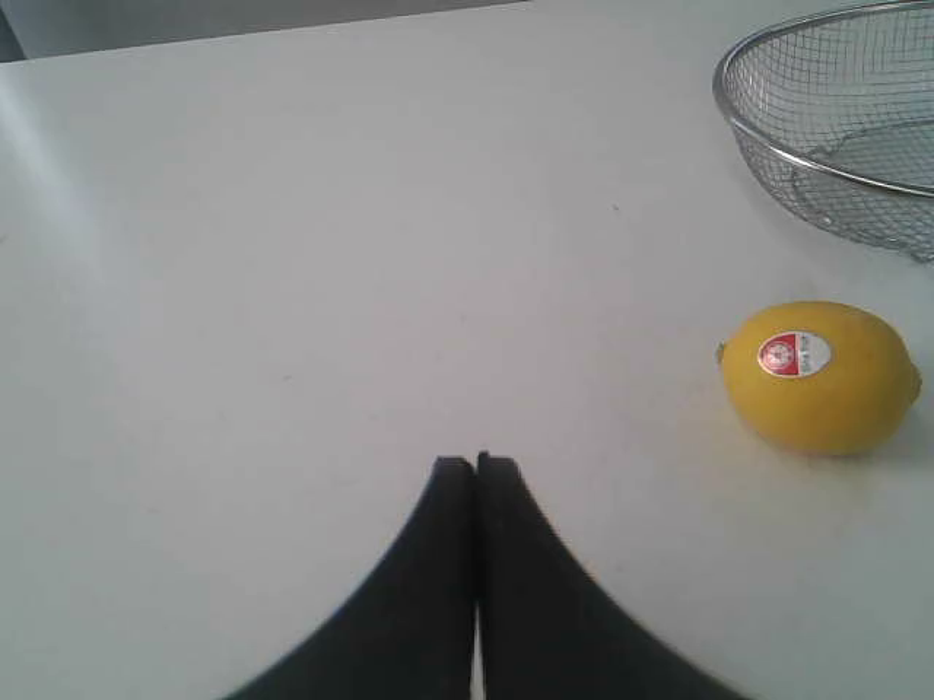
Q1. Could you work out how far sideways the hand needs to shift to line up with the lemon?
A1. Right 11.7 cm

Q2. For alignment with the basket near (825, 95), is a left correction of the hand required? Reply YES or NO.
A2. NO

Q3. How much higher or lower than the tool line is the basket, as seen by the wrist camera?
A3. Up 4.3 cm

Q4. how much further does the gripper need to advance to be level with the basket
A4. 36.2 cm

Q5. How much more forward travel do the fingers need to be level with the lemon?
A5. 11.8 cm

